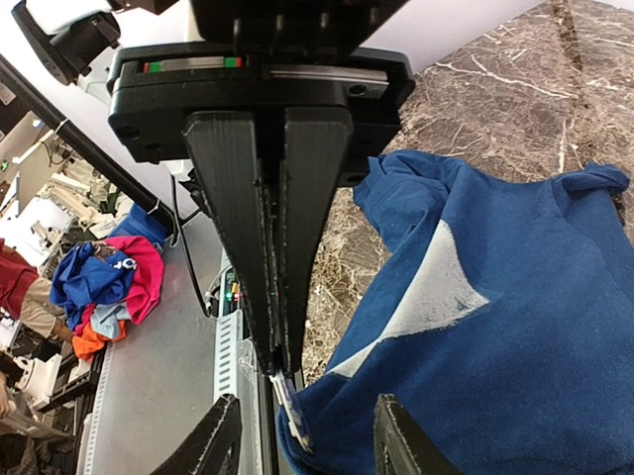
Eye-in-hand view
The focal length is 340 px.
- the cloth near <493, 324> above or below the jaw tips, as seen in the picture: Above.
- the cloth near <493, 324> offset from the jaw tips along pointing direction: 6.7 cm.
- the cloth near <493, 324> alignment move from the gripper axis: Right 10.2 cm, down 2.7 cm.
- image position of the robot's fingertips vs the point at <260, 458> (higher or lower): Higher.
